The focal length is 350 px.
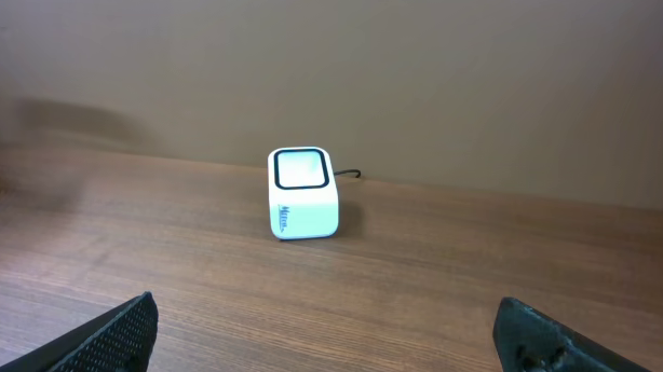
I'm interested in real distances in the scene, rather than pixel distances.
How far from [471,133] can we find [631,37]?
0.752 feet

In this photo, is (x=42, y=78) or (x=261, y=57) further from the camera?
(x=42, y=78)

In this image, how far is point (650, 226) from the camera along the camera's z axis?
1.656ft

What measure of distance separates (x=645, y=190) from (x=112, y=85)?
3.162 ft

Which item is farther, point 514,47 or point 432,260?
point 514,47

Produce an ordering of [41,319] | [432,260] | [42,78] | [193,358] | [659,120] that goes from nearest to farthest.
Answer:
[193,358], [41,319], [432,260], [659,120], [42,78]

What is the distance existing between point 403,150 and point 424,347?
14.37 inches

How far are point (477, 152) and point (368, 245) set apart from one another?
26.6cm

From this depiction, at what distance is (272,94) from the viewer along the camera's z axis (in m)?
0.623

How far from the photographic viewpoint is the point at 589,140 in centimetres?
53.3

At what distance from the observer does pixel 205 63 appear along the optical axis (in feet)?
2.060

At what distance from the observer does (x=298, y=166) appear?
49.1cm

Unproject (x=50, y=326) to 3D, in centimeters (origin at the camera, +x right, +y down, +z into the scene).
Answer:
(-26.8, 13.4, 32.6)

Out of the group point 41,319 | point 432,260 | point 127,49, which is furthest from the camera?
point 127,49

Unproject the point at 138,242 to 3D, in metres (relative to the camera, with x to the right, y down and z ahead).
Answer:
(-0.253, 0.074, 0.454)

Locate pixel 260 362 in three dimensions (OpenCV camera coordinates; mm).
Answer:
(-60, 150, 295)

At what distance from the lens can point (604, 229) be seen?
1.630 feet

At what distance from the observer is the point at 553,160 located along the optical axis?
0.559 m

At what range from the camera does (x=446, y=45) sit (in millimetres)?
524

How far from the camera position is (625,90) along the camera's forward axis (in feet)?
1.622

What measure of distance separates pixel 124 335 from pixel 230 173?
60.8 centimetres

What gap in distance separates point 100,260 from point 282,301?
0.238m

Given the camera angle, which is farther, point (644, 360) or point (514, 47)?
point (514, 47)
